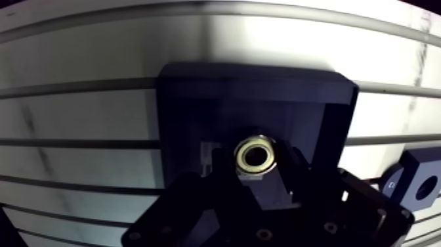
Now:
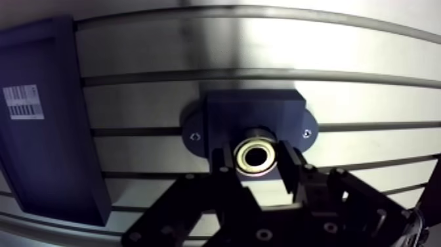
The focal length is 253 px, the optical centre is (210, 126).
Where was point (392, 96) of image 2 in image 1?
out of view
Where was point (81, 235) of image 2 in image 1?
out of view
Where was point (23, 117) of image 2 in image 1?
hidden
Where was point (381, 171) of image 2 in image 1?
out of view
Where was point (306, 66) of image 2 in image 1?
out of view
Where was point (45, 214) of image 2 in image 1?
out of view
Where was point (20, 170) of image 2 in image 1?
hidden
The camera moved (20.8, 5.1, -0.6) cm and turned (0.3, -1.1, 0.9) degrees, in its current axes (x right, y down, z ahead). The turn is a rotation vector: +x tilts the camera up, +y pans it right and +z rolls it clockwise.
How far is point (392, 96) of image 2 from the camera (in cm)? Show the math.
In image 1: out of view, so can't triangulate
Estimated depth ≈ 20.2 cm
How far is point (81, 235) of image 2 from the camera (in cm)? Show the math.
In image 1: out of view, so can't triangulate
Estimated depth ≈ 29.8 cm
